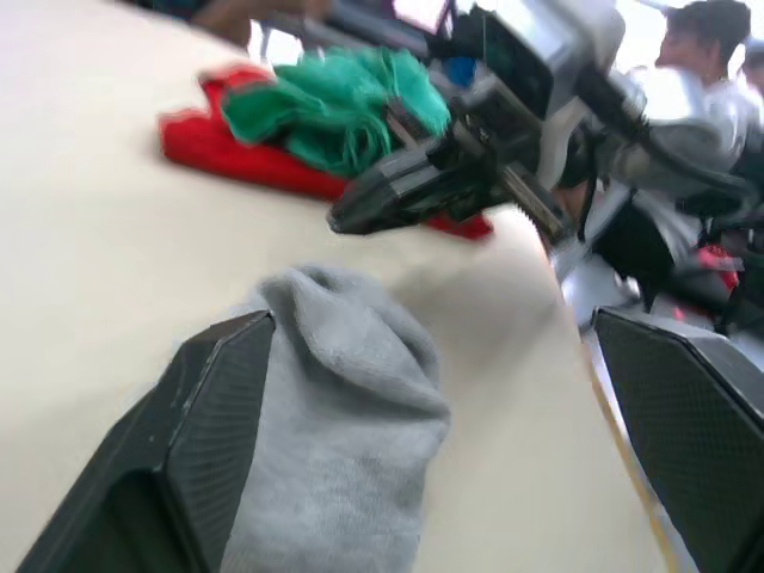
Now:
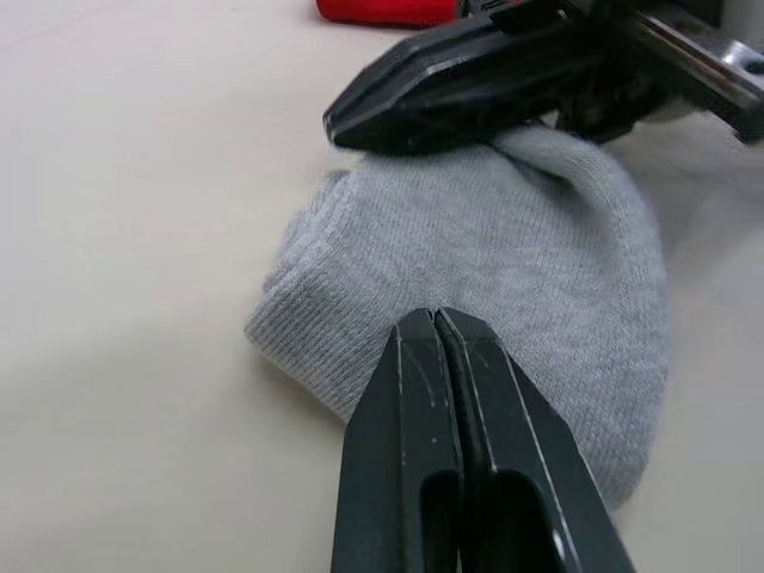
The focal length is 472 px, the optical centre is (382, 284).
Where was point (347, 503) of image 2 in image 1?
on the gripper
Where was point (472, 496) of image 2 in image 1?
on the gripper
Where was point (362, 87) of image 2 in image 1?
moved
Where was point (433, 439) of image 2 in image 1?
on the gripper
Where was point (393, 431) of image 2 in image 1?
on the gripper
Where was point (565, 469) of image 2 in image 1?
on the gripper
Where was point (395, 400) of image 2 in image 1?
on the gripper
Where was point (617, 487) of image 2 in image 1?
out of view
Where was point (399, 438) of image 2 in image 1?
on the gripper
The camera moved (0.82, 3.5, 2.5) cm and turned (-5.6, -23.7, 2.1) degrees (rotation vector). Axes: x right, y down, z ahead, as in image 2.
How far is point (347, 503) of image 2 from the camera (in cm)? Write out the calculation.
Match in image 1: it moves with the camera, so can't triangulate
Estimated depth ≈ 5.4 cm
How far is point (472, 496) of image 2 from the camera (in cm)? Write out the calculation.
Match in image 1: it moves with the camera, so can't triangulate
Estimated depth ≈ 6.0 cm
